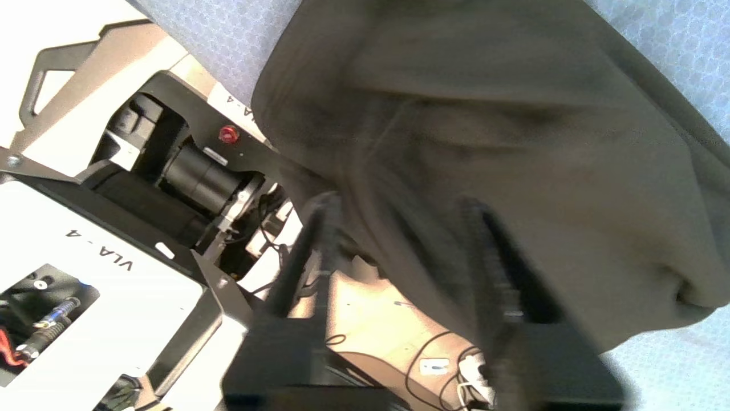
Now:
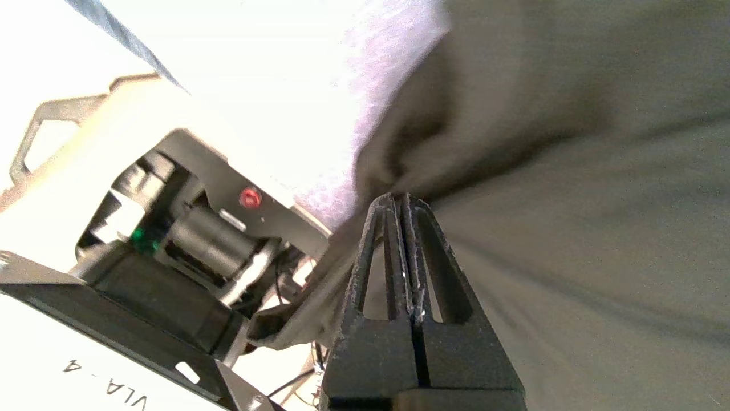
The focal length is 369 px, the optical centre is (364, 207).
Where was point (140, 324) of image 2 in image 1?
[127, 216]
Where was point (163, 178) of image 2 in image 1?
[154, 121]
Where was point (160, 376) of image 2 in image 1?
[143, 252]
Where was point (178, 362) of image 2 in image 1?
[157, 242]
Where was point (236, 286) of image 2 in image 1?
[224, 219]
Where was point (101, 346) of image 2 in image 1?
[94, 225]
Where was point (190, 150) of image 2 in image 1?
[173, 92]
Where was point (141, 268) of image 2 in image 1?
[130, 183]
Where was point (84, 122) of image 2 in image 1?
[79, 67]
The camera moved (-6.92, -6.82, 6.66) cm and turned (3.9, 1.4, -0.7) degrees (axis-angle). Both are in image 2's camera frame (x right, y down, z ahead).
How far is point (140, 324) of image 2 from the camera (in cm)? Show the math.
Same point in image 1: (127, 216)
Lens distortion: small
Without the rotation = (127, 216) rotated by (-3.9, -1.4, 0.7) degrees = (113, 239)
Shift in y = 239 - 324 = -85 px
Pixels from centre = 239 - 207 = 32 px
Depth = (focal length * move down - pixels from centre * move ahead) / shift = (369 * (-6.82) - 32 * 6.66) / (-85) = (-2516.58 - 213.12) / (-85) = -2729.7 / (-85) = 32.1 cm
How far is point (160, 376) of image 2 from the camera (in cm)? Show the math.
Same point in image 1: (143, 252)
Lens distortion: small
Without the rotation = (143, 252) rotated by (-3.9, -1.4, 0.7) degrees = (127, 276)
Shift in y = 276 - 376 = -100 px
Pixels from centre = 276 - 207 = 69 px
Depth = (focal length * move down - pixels from centre * move ahead) / shift = (369 * (-6.82) - 69 * 6.66) / (-100) = (-2516.58 - 459.54) / (-100) = -2976.12 / (-100) = 29.8 cm
